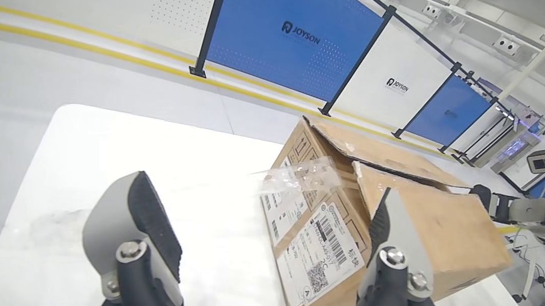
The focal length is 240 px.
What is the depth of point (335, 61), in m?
2.431
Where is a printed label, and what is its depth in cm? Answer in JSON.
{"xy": [285, 207], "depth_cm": 35.3}
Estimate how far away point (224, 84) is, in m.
2.156
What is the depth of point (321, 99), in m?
2.759
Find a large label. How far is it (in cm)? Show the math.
Pixel: (323, 254)
Edges: (297, 235), (334, 287)
Apparent span = √((334 - 297)² + (287 - 235)²) = 64 px
Actual span ≈ 7.8 cm
Distance = focal length × actual span / apparent span = 240 × 7.8 / 64 = 29.2 cm
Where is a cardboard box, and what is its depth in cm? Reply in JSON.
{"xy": [319, 231], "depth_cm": 28.2}
